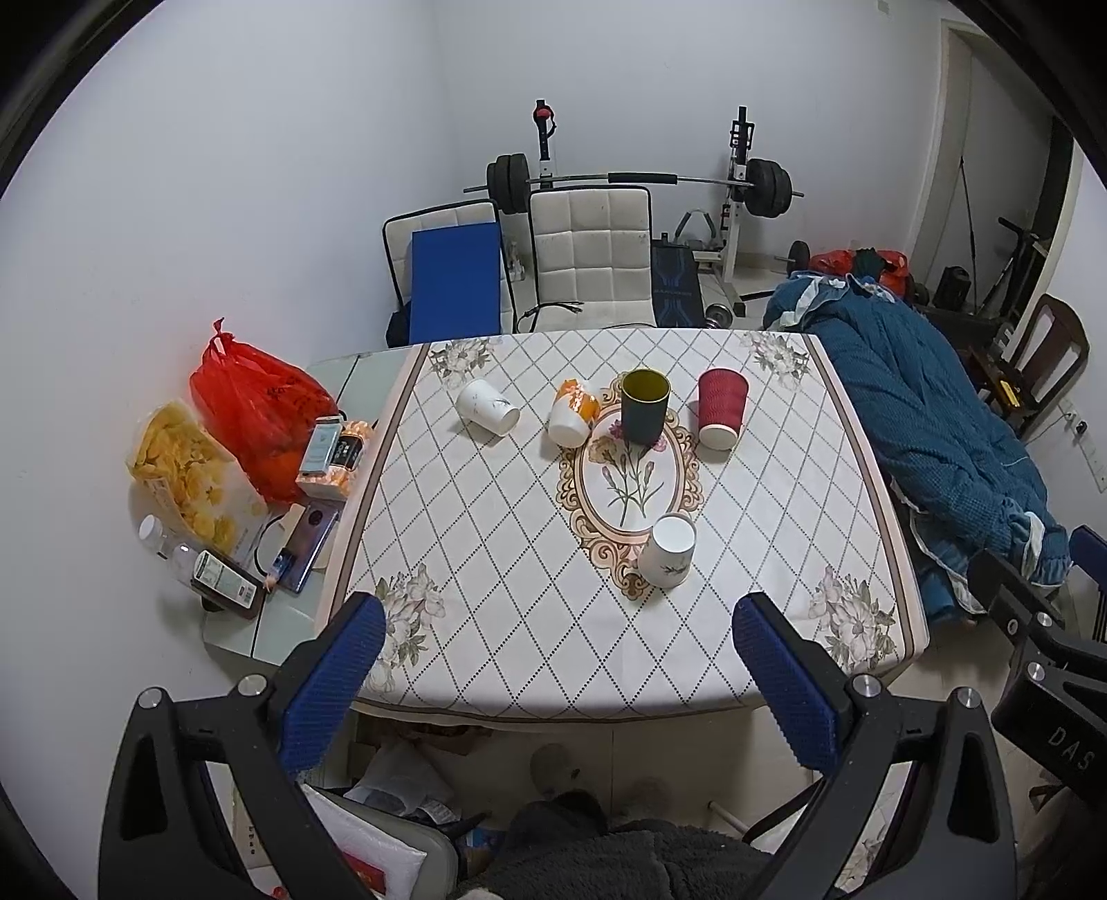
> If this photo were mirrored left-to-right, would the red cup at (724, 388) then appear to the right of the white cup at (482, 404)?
no
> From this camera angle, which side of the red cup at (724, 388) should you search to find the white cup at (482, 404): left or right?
left
